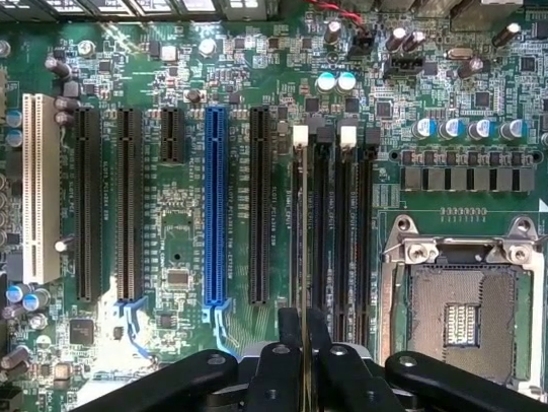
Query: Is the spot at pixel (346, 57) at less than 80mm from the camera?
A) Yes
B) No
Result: B
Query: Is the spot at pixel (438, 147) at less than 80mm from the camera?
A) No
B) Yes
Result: A
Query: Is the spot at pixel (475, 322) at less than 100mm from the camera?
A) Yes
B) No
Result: B
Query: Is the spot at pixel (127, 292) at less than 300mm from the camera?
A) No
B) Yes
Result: B
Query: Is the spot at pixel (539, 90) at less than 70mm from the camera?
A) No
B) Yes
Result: A
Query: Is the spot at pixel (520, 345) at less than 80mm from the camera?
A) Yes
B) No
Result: B
